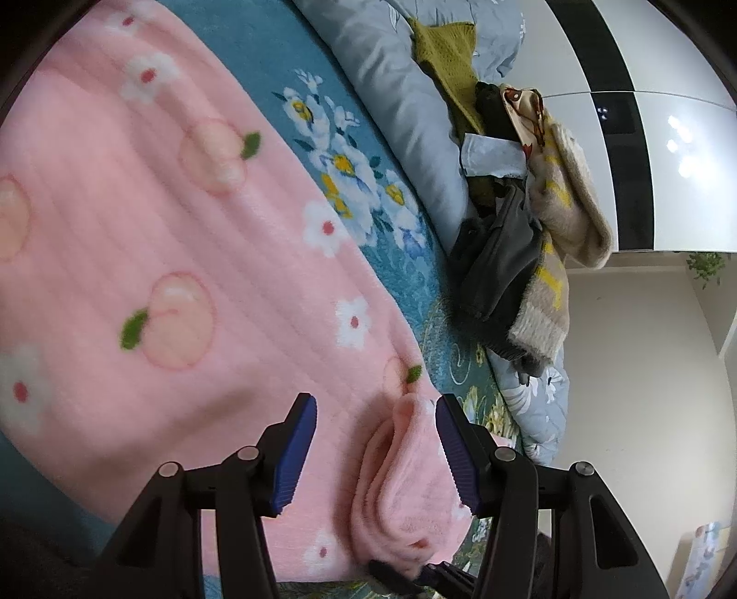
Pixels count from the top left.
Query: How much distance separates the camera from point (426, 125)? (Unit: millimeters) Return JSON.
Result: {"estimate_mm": 257}
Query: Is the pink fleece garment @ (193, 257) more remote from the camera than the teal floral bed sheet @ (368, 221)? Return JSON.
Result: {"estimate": false}
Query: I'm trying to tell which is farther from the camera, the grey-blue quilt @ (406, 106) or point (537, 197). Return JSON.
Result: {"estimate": "point (537, 197)"}
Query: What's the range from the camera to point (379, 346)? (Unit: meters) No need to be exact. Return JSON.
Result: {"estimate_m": 0.19}
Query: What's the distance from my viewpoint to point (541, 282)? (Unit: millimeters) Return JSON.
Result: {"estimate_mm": 310}
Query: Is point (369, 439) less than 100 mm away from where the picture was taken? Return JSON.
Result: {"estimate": false}
